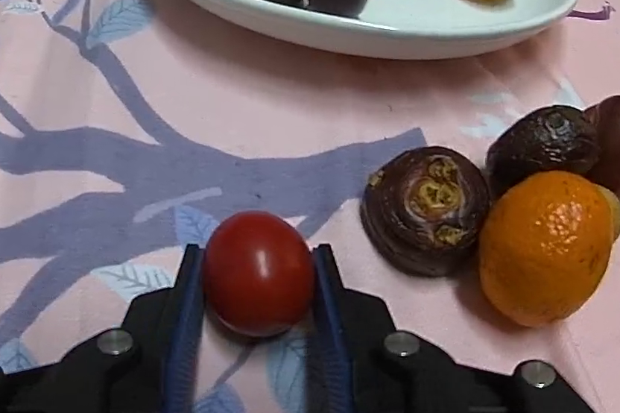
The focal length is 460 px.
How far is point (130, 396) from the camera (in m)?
0.067
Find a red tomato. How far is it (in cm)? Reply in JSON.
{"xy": [257, 267], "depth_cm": 10.5}
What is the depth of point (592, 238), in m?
0.093
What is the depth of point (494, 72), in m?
0.186
